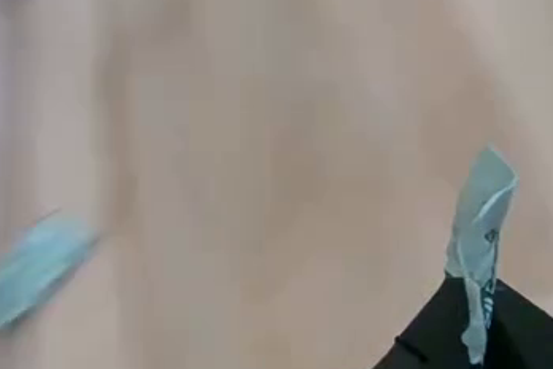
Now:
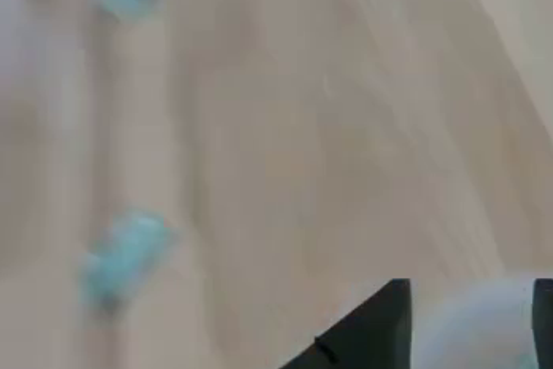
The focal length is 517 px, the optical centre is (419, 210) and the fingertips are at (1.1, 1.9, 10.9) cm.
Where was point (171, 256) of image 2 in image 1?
[86, 268]
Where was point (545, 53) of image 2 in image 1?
[522, 52]
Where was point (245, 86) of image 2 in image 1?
[182, 76]
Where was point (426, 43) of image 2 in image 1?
[391, 39]
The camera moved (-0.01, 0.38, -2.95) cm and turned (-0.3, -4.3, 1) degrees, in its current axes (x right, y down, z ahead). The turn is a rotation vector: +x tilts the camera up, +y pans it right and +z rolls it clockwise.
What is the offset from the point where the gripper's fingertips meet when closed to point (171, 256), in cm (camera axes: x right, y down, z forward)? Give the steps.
In image 1: (86, 268)
Lens distortion: small
With the camera's turn undone = (86, 268) rotated by (0.3, 4.3, -1) degrees = (140, 268)
Shift in x = 140 - 171 = -31 px
Pixels from centre = 140 - 419 = -279 px
Depth = (focal length · move right - pixels from centre · move ahead) / shift = (517 · (-0.01) - (-279) · (-2.95)) / (-31) = (-5.17 - 823.05) / (-31) = -828.22 / (-31) = 26.7 cm
Right of the camera = (x - centre x) · depth / focal length = (171 - 419) · 26.7 / 517 = -12.8 cm
Down from the camera = (y - centre y) · depth / focal length = (256 - 210) · 26.7 / 517 = 2.4 cm
Offset = (right, down, depth) - fingertips = (-12.8, 2.4, 26.7) - (1.1, 1.9, 10.9) = (-13.9, 0.5, 15.8) cm
Would the fingertips close on that exact spot? no
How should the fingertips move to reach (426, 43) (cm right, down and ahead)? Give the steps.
In image 1: (391, 39)
Lens distortion: small
With the camera's turn undone = (391, 39) rotated by (0.3, 4.3, -1) degrees = (427, 36)
Shift in y = 36 - 43 = -7 px, too small to triangulate
Depth by eye ≈ 30.4 cm
Right of the camera = (x - centre x) · depth / focal length = (426 - 419) · 30.4 / 517 = 0.4 cm
Down from the camera = (y - centre y) · depth / focal length = (43 - 210) · 30.4 / 517 = -9.8 cm
Offset = (right, down, depth) - fingertips = (0.4, -9.8, 30.4) - (1.1, 1.9, 10.9) = (-0.7, -11.7, 19.5) cm
Would the fingertips close on that exact spot? no
